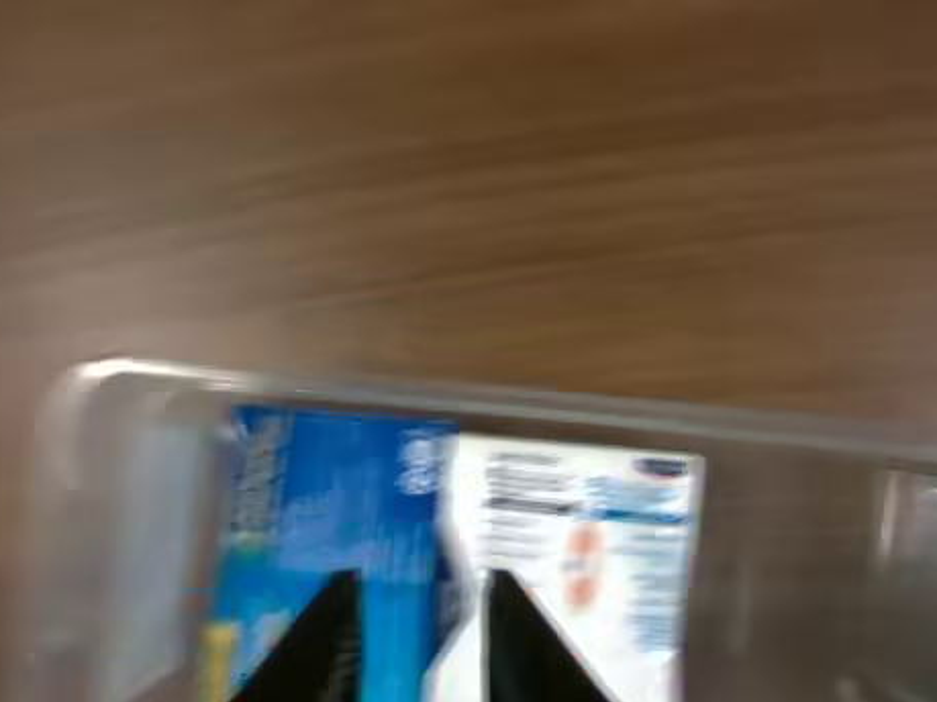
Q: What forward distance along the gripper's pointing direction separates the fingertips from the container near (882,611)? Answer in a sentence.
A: It's 101 millimetres.
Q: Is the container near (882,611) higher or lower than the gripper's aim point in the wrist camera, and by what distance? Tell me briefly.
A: Looks like 107 millimetres down.
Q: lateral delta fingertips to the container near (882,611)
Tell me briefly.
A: Around 162 millimetres to the right.
